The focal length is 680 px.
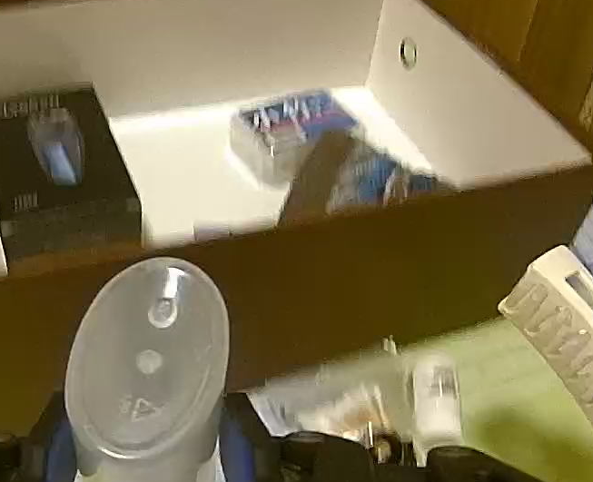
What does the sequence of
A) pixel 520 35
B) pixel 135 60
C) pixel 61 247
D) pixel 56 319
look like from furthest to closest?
pixel 520 35
pixel 135 60
pixel 61 247
pixel 56 319

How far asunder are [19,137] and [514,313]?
30.1 cm

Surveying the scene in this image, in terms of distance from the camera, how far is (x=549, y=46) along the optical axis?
97.7 centimetres

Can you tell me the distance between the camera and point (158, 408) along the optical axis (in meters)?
0.130

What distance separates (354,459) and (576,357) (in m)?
0.169

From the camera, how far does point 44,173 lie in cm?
36.5

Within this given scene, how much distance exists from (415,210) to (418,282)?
0.057 metres

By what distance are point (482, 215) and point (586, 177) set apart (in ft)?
0.243

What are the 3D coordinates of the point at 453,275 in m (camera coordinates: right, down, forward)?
(0.082, 0.017, 0.343)

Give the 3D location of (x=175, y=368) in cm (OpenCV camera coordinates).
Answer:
(-2.4, 2.6, 13.6)

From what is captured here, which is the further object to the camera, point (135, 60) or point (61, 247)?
point (135, 60)

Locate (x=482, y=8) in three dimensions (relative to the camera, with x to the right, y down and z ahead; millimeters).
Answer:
(267, -314, 872)

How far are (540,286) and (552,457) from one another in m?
0.156

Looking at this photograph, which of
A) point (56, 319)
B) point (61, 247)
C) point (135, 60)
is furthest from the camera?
point (135, 60)

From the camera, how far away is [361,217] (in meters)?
0.275

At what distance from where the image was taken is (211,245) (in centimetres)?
24.9

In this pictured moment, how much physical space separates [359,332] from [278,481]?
24.4cm

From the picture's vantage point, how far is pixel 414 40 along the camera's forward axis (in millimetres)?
490

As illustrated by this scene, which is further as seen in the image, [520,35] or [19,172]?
[520,35]

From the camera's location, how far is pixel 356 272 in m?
0.302

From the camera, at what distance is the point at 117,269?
23.5 centimetres

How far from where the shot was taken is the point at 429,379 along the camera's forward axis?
34.0 cm
